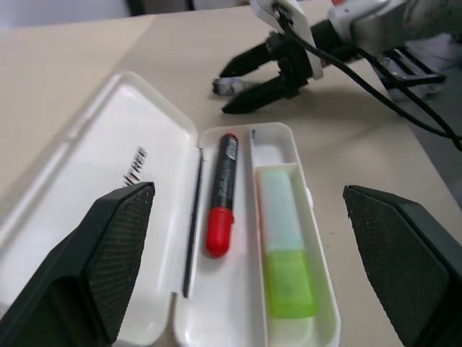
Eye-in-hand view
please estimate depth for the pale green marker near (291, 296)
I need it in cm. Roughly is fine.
16 centimetres.

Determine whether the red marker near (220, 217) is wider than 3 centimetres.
No.

